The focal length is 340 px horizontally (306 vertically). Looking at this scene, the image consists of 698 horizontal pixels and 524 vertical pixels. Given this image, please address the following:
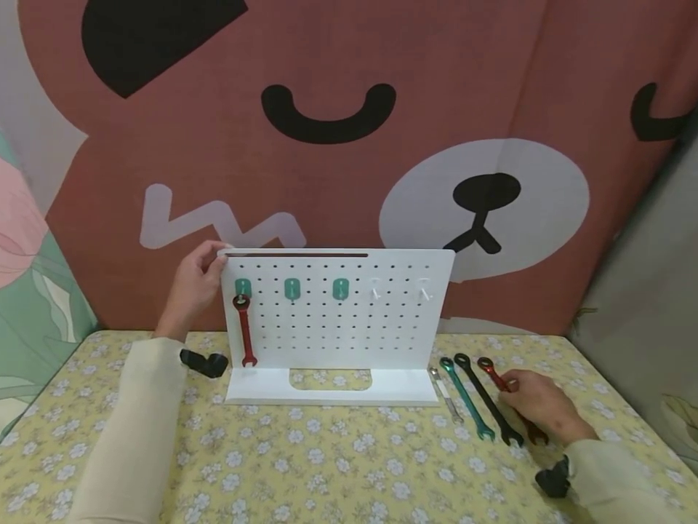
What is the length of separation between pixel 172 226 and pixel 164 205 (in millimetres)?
43

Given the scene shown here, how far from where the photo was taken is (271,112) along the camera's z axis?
0.473 metres

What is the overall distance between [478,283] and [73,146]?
0.761m

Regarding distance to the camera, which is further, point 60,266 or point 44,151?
point 60,266

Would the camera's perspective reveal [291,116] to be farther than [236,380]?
No

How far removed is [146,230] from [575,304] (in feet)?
2.763

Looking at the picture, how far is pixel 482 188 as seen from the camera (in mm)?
581

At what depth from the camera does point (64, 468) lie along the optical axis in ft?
1.442

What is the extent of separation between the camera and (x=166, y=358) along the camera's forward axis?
36.3cm

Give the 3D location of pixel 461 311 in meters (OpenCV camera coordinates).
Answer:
(0.233, 0.116, 0.761)

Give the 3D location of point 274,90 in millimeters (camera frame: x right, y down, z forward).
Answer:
(-102, -259, 458)

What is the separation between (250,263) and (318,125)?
0.246m

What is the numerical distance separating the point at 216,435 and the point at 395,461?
0.884 ft

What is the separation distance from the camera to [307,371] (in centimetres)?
63.5

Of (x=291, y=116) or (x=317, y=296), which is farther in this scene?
(x=317, y=296)

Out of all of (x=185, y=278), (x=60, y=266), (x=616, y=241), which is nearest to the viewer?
(x=185, y=278)

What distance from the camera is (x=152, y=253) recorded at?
23.23 inches

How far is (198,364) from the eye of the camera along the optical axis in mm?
395

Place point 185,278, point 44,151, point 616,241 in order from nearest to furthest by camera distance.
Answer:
point 185,278 < point 44,151 < point 616,241

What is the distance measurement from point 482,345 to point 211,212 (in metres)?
0.602

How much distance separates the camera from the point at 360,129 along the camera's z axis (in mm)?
506

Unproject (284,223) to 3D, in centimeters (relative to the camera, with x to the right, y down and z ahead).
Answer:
(-11.1, -7.2, 57.3)

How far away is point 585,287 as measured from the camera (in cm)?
74.0
